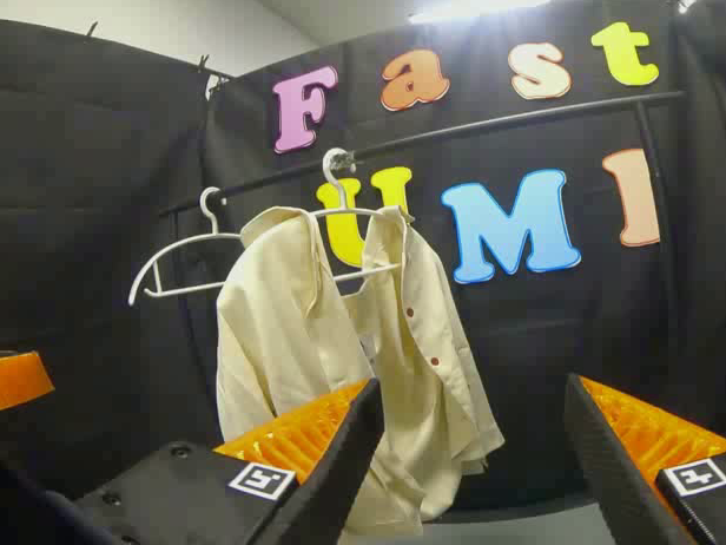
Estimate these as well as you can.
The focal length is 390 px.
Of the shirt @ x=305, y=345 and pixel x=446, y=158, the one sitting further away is pixel x=446, y=158.
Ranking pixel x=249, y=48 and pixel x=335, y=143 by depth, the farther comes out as pixel x=249, y=48.
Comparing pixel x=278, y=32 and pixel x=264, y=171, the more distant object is pixel x=278, y=32.
